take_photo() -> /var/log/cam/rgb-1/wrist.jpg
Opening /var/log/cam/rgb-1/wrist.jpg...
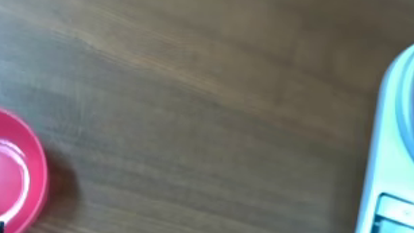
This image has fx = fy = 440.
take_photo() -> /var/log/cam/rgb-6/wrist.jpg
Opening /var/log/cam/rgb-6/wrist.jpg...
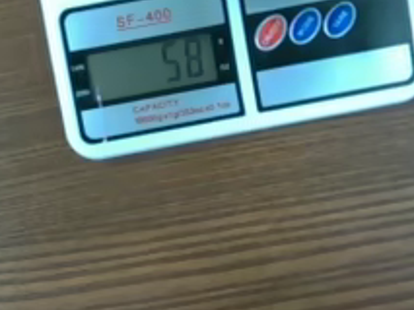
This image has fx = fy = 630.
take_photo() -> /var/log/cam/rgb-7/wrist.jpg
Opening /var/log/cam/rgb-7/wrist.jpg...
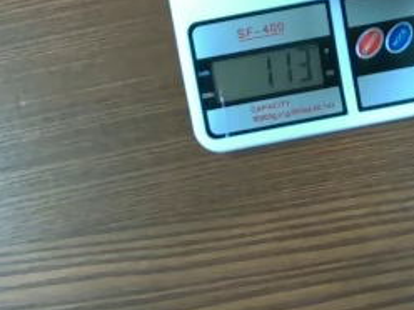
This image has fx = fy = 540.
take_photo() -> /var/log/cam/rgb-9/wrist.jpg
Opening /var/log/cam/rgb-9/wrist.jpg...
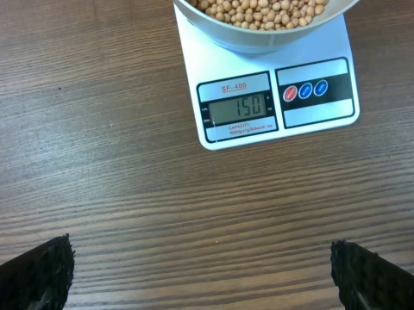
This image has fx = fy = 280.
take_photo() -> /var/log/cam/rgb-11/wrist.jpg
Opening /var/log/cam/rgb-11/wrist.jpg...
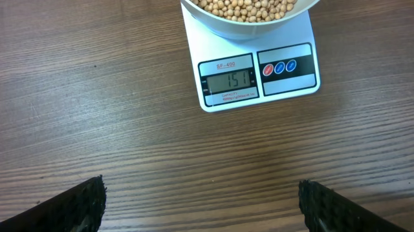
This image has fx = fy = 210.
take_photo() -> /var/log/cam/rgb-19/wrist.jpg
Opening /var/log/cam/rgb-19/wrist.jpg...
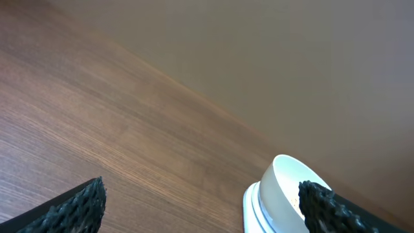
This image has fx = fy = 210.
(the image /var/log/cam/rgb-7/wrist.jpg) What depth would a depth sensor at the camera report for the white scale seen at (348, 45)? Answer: 10.1 in
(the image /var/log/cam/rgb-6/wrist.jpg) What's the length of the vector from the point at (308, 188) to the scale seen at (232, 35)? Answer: 2.9 in
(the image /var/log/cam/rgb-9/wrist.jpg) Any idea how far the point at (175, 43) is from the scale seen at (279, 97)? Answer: 4.6 in
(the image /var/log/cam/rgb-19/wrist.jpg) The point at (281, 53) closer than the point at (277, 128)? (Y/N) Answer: Y
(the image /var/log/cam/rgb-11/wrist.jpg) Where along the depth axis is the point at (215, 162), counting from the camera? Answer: 10.7 in
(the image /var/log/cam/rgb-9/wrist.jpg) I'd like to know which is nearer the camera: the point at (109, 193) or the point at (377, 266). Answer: the point at (377, 266)
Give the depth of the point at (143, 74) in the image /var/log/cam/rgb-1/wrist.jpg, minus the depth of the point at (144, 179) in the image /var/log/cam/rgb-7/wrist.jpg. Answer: 2.2 in
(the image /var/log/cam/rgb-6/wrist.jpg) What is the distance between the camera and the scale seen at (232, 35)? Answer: 10.4 in
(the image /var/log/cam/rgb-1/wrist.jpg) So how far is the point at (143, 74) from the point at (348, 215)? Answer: 7.5 in
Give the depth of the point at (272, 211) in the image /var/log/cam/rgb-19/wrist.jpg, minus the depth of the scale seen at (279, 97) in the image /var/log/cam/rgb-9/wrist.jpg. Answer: 2.0 in
